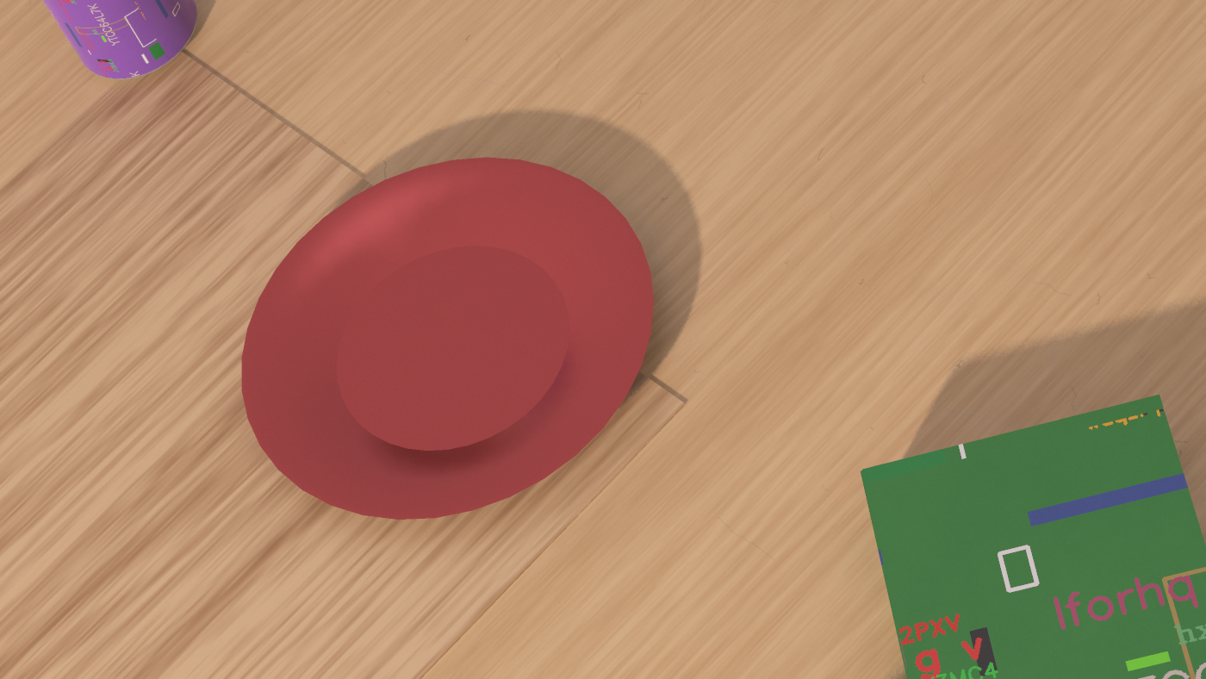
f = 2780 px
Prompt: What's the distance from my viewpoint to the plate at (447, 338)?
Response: 4.2 feet

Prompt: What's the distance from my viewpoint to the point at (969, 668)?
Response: 3.6 feet

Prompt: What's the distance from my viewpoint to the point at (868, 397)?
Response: 4.0 feet

